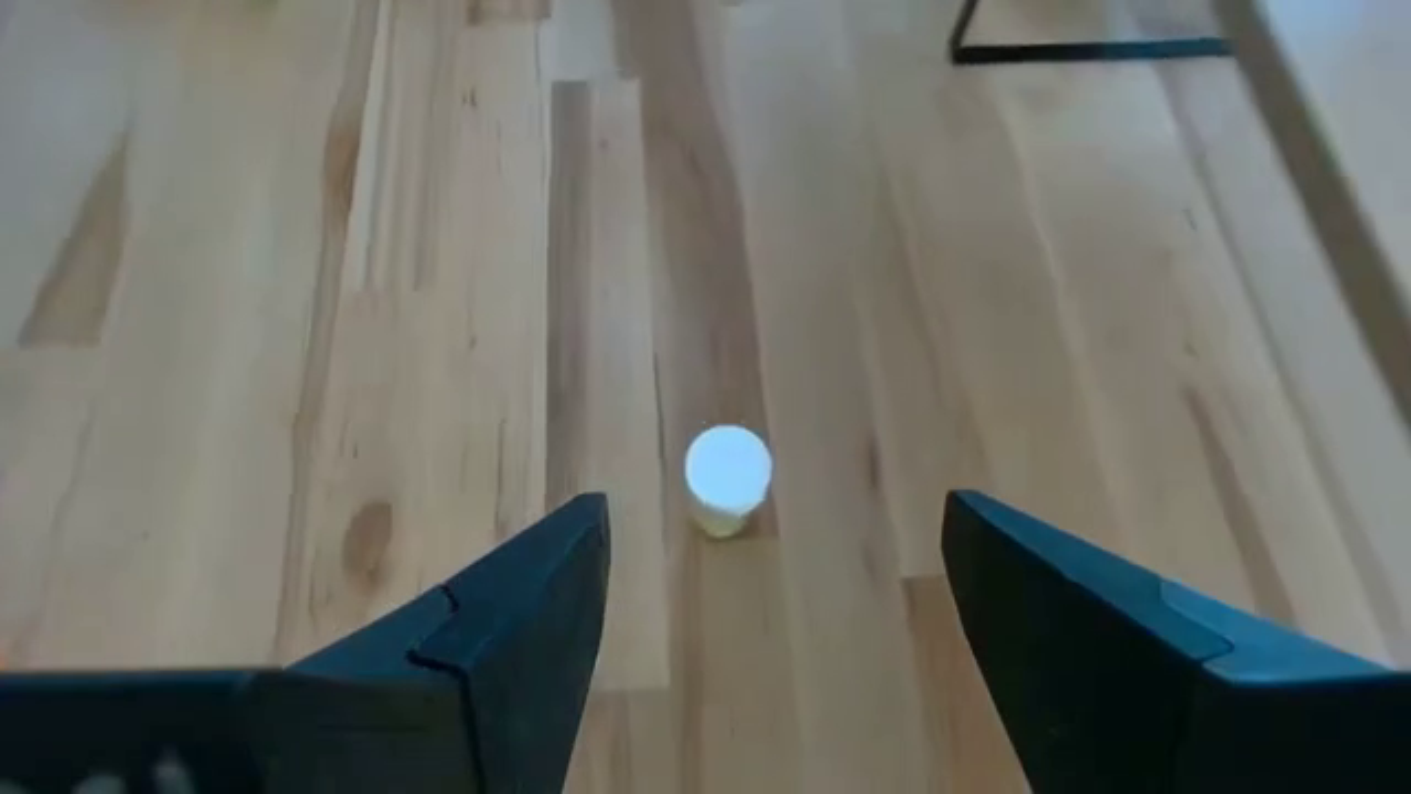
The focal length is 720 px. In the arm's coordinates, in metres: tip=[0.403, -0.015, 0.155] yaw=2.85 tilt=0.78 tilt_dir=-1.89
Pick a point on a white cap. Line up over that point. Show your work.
White cap: pixel (728, 455)
Going straight down, the gripper lands at: (737, 635)
Offset right in the image ~ -0.006 m
Offset up in the image ~ 0.046 m
Image right, in the arm's axes = (cos(yaw), sin(yaw)) = (cos(2.85), sin(2.85)) = (-0.958, 0.287)
Image up, in the arm's axes = (-sin(yaw), cos(yaw)) = (-0.287, -0.958)
Move = offset right * image right + offset up * image up = -0.006 * (-0.958, 0.287) + 0.046 * (-0.287, -0.958) = (-0.007, -0.046) m
New position = tip + move = (0.403, -0.015) + (-0.007, -0.046) = (0.396, -0.061) m
Length of the move = sqrt((-0.007)**2 + (-0.046)**2) = 0.047 m
Already lined up (within 0.02 m)? 0.047 >= 0.02, so no
